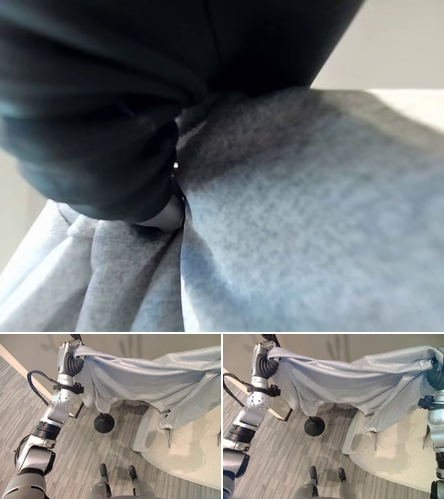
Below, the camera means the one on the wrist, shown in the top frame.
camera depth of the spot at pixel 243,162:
9.6 cm
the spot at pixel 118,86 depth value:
6.1 cm
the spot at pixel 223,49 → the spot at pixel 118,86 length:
3.6 cm
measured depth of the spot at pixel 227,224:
9.3 cm
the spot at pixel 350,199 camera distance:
6.9 cm
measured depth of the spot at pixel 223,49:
7.1 cm
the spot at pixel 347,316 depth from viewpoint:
6.0 cm
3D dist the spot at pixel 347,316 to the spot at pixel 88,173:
8.9 cm
